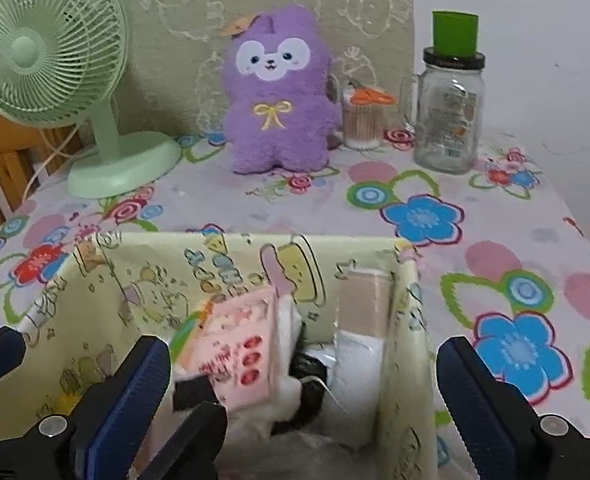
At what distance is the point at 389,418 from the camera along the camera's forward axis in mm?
164

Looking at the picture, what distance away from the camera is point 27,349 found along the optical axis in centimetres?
16.8

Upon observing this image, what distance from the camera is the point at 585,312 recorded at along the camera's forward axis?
0.860 ft

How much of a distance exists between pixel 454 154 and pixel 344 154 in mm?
141

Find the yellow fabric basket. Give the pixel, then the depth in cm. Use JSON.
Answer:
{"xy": [412, 443], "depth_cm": 12.2}

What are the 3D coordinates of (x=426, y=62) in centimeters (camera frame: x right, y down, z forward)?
(14.2, -19.2, 39.5)

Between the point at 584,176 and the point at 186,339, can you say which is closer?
the point at 186,339

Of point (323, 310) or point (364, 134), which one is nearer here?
point (323, 310)

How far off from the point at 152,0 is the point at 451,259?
0.518 metres

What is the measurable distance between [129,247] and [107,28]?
0.261m

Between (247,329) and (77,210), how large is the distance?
1.235ft

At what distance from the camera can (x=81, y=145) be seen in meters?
0.637

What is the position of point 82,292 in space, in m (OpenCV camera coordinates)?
(-0.126, 0.031, 0.216)

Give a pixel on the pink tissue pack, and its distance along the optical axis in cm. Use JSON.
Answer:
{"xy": [240, 350], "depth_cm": 16.6}

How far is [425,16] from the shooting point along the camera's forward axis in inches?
18.38

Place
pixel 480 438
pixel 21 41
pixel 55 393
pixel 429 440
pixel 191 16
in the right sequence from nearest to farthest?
pixel 480 438 → pixel 429 440 → pixel 55 393 → pixel 21 41 → pixel 191 16

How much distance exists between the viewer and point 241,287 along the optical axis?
0.230m

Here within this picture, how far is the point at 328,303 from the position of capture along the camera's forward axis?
0.225 m

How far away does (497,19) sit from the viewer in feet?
1.479
